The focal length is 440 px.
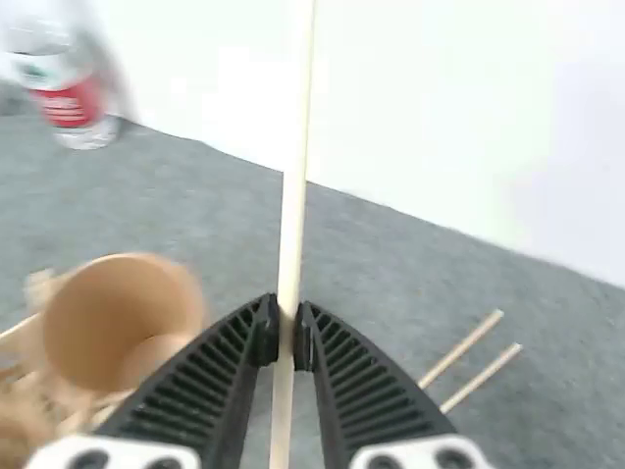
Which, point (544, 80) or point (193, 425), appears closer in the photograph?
point (193, 425)

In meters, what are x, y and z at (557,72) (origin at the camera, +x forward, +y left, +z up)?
(0.335, -0.187, 0.124)

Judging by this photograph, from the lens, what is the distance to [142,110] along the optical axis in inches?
22.50

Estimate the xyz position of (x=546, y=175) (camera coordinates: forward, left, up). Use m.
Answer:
(0.399, -0.212, 0.054)

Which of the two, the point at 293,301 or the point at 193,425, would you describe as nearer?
the point at 193,425

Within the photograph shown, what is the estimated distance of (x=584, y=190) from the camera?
393 mm

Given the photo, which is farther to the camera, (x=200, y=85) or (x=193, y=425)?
(x=200, y=85)

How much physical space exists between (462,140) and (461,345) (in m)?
0.189

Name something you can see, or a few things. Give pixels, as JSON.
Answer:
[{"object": "cups", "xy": [121, 317]}]

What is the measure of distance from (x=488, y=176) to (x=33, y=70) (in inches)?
18.32

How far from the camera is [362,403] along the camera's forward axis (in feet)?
0.297

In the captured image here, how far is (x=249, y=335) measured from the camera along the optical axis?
0.370ft

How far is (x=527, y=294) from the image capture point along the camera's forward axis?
1.388 ft

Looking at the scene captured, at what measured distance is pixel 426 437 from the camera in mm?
80

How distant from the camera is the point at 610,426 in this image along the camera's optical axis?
353 millimetres

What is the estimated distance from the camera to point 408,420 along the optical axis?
0.087 m

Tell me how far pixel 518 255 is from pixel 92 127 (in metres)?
0.489

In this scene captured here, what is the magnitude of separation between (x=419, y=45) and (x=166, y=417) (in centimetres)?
36.2
